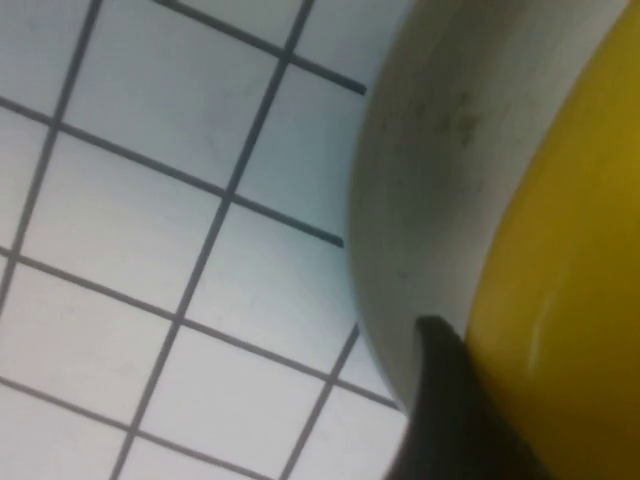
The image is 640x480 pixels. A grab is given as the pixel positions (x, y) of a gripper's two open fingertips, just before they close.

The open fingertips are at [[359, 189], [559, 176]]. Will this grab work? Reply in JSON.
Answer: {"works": false, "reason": "finger_hits_object"}

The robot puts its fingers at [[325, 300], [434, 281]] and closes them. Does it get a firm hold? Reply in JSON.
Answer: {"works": true}

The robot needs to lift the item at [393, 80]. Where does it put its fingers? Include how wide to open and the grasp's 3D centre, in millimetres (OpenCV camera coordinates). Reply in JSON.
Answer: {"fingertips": [[302, 239], [430, 234]], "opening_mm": 35, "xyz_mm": [13, -4, 167]}

